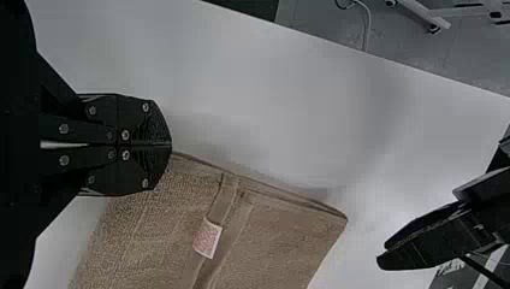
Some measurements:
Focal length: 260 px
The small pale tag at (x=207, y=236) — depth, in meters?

0.260 meters

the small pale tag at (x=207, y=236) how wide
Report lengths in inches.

0.9 inches

